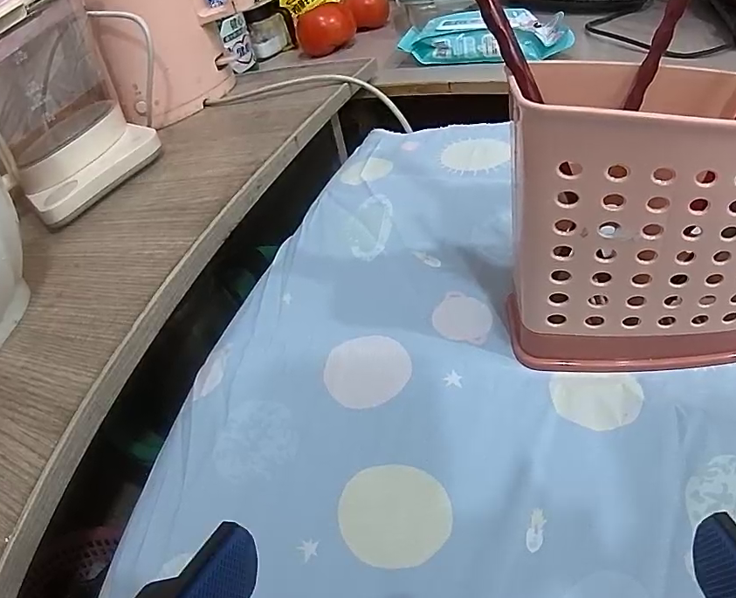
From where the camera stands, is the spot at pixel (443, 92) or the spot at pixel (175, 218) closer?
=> spot at pixel (175, 218)
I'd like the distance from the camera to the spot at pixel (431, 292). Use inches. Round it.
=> 13
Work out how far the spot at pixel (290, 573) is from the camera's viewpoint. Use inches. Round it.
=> 9
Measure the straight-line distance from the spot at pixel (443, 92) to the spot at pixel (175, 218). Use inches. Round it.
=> 13
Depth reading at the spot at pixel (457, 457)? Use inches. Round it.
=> 10
